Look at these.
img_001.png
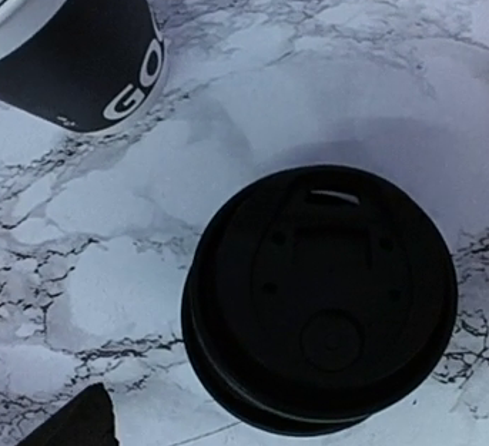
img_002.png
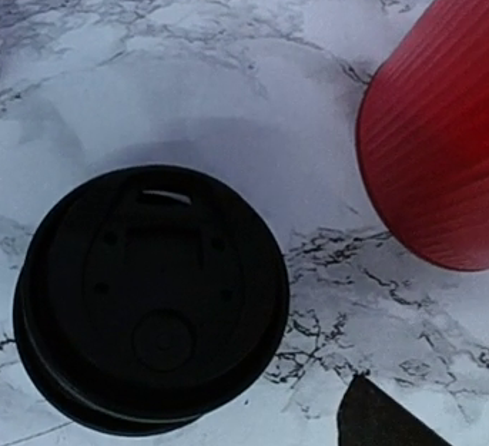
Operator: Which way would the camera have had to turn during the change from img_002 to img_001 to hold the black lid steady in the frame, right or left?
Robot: right
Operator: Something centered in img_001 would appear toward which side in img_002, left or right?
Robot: left
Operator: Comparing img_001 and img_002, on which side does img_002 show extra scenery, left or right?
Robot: right
